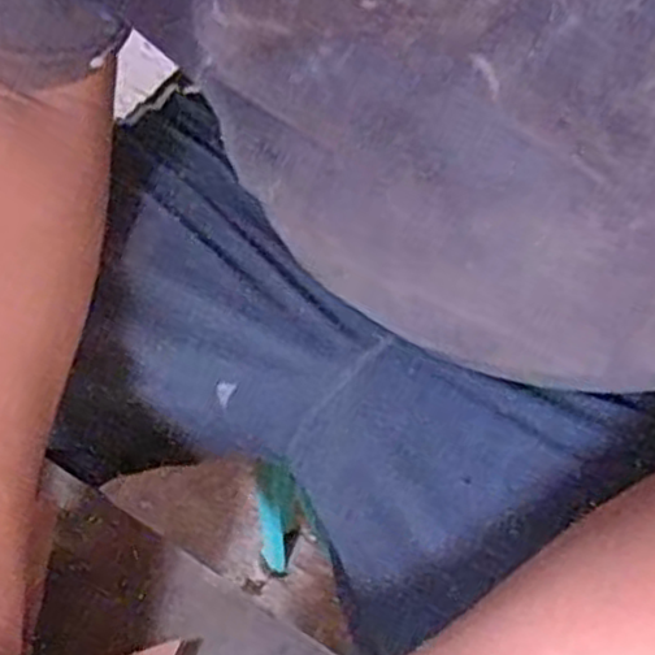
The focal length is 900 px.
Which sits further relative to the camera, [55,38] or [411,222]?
[55,38]

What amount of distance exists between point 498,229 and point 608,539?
0.115 metres

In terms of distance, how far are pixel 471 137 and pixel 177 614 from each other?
28.2cm

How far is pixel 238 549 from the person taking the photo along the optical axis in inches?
37.62

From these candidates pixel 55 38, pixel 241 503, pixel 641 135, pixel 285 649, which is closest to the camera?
pixel 641 135

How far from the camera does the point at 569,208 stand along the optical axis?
0.301 metres

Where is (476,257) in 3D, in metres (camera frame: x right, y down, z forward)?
(0.049, -0.022, 0.315)

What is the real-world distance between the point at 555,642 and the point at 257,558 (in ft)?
2.247

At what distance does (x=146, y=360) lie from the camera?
44.6cm

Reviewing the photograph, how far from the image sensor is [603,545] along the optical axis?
322 mm

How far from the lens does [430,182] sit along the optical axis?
311 mm

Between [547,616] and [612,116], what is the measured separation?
161mm

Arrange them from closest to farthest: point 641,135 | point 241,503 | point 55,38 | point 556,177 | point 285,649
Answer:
point 641,135
point 556,177
point 55,38
point 285,649
point 241,503

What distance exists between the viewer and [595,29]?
0.247 m

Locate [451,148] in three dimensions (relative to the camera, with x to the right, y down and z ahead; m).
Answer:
(0.039, -0.057, 0.307)

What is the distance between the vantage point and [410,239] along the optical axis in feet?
1.059

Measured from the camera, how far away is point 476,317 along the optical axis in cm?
33.5

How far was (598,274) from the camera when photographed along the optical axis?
0.309 m

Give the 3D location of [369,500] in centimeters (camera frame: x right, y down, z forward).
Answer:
(1.8, 7.9, 40.8)

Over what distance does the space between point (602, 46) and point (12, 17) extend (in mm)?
232

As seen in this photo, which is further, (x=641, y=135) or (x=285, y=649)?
(x=285, y=649)

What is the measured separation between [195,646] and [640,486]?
8.88 inches
